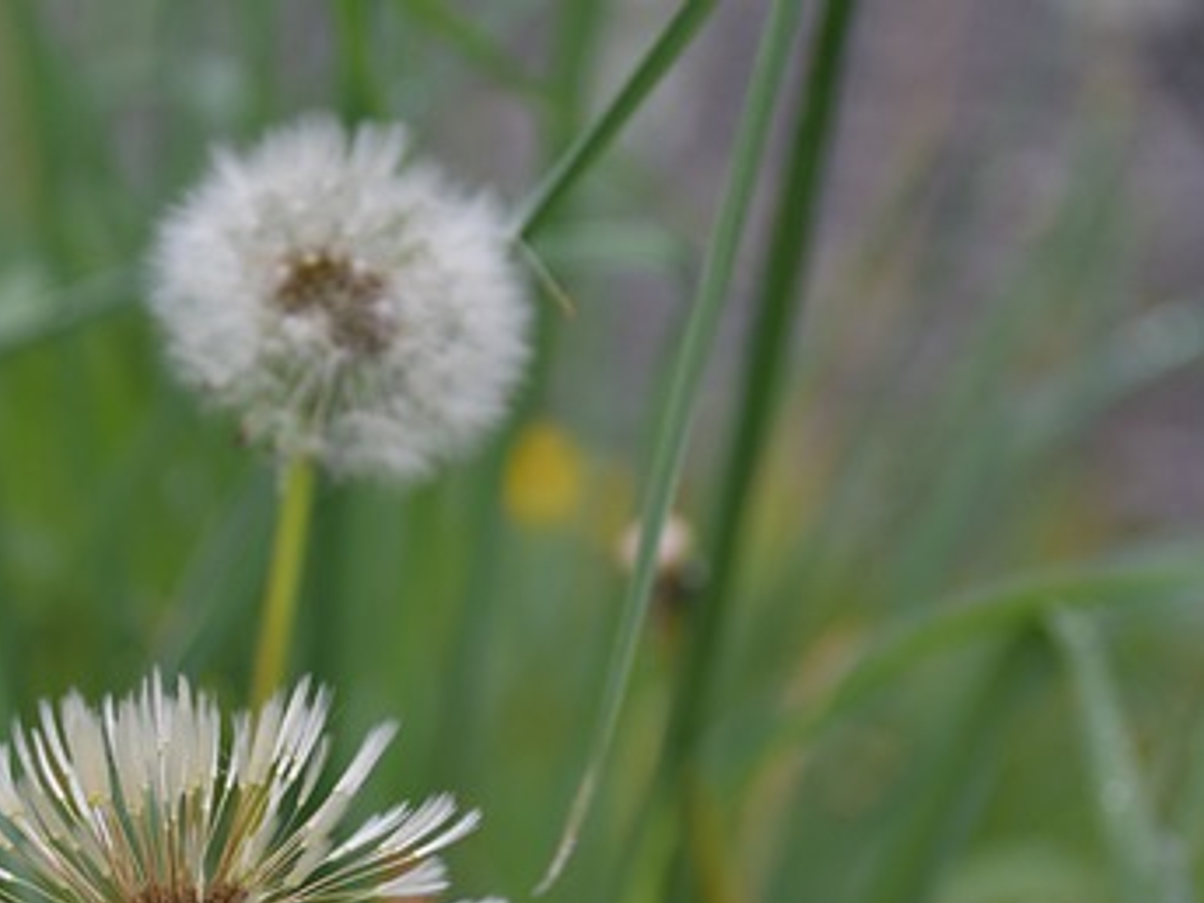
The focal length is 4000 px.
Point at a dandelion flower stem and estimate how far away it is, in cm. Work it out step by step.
Pixel: (285, 575)
Edges: (264, 698), (302, 456)
Apparent size = sqrt((302 - 264)**2 + (698 - 456)**2) = 245 px
Physical size ~ 1.9 cm
Depth = focal length * physical size / apparent size = 4000 * 1.9 / 245 = 31.0 cm
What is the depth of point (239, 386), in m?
0.301
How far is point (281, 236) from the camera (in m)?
0.304
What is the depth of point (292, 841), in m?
0.264
